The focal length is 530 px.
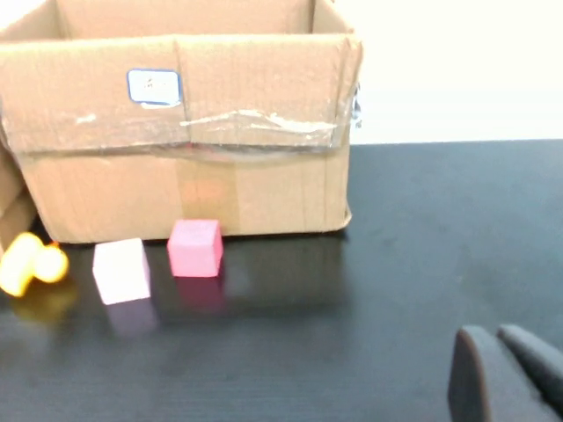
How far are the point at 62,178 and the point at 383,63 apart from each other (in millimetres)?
409

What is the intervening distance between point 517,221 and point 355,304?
0.197m

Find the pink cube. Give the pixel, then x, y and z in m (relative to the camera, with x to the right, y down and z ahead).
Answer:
[194, 249], at (-0.071, 0.022, 0.442)

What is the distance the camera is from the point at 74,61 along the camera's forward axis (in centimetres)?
38.9

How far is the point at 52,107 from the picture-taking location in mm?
412

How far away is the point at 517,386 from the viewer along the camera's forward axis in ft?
0.292

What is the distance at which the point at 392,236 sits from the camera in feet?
1.626

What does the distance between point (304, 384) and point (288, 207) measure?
0.172 meters

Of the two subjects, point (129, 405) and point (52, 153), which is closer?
point (129, 405)

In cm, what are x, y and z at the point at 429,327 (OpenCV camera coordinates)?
(11.2, 7.9, 40.1)

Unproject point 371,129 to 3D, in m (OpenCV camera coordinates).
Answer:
(0.116, -0.118, 0.676)

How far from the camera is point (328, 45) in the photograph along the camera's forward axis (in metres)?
0.376

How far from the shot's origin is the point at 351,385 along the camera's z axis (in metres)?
0.361

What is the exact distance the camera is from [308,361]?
1.242 feet

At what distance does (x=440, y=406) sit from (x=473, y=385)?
269 mm

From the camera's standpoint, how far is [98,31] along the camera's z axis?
0.547 meters

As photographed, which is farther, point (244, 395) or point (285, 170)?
point (285, 170)

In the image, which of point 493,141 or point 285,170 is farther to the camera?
point 493,141
